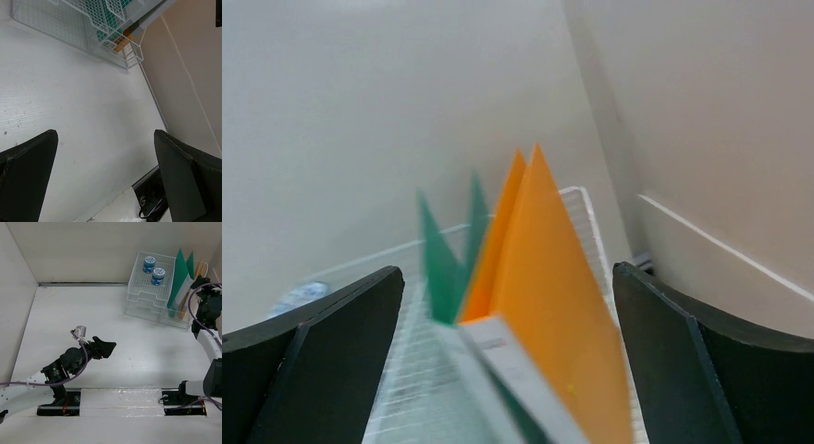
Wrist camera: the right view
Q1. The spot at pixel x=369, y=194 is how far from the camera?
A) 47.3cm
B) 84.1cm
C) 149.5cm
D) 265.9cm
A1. A

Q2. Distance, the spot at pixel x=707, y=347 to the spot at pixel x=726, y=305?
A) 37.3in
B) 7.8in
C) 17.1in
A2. C

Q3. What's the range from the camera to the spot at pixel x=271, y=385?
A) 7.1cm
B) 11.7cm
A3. A

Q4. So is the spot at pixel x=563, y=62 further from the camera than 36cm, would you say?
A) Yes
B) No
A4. A

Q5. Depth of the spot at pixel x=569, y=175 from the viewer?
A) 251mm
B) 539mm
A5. B

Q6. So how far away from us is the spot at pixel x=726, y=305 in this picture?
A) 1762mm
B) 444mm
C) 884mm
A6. B

